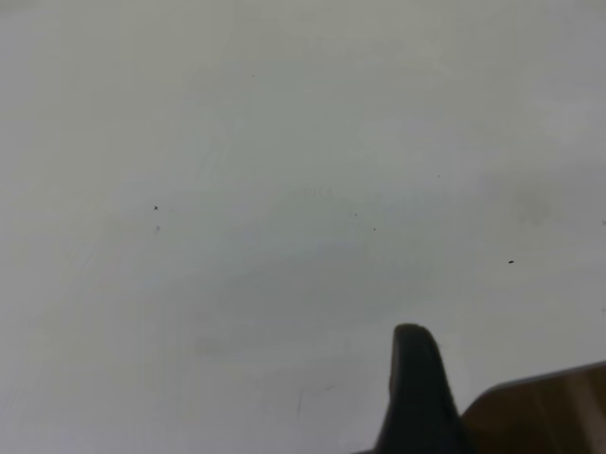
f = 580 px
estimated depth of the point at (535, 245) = 46.2 centimetres.
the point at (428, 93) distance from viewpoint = 53.2 centimetres.
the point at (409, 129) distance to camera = 51.7 centimetres.
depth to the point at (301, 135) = 52.2 centimetres.
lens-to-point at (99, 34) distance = 59.1 centimetres.
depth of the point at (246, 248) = 47.7 centimetres.
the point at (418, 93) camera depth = 53.3 centimetres.
